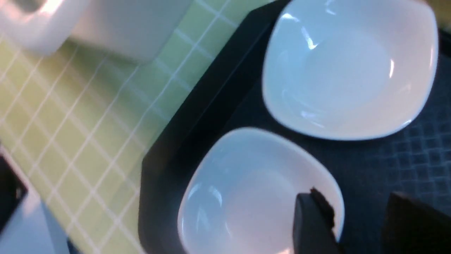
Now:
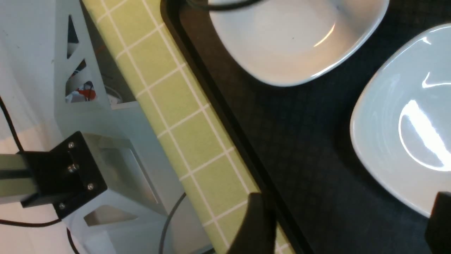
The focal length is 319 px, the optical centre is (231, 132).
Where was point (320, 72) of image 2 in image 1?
out of view
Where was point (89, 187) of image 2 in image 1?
out of view
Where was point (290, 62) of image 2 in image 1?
out of view
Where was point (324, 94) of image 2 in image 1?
out of view
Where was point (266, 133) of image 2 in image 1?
out of view
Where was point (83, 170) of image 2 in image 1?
out of view
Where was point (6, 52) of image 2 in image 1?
out of view
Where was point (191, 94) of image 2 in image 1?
out of view
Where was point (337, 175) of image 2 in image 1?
out of view
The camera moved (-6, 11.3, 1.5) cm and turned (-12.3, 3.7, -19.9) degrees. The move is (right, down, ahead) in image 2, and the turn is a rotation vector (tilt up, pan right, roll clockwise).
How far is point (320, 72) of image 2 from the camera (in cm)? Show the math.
In image 1: out of view, so can't triangulate
Depth ≈ 24.8 cm
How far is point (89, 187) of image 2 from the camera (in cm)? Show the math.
In image 1: out of view, so can't triangulate
Depth ≈ 33.7 cm
